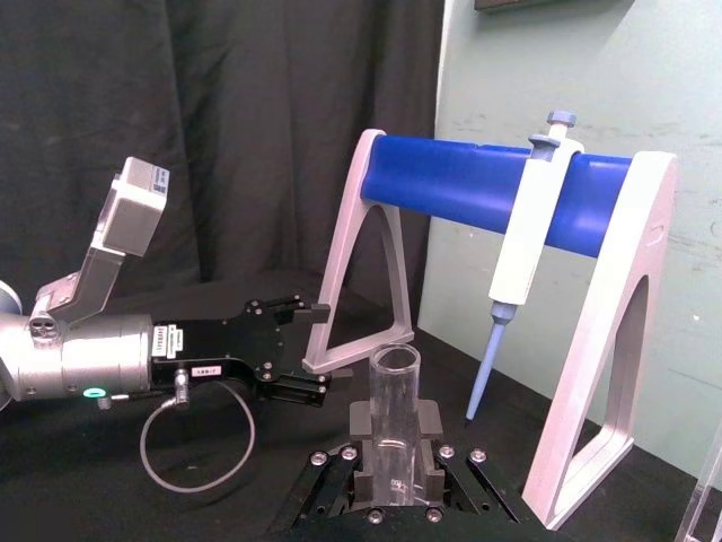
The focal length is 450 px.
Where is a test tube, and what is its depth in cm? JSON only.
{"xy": [389, 435], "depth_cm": 14.3}
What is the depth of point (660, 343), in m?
0.68
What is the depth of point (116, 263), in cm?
25.8
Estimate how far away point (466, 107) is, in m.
0.87
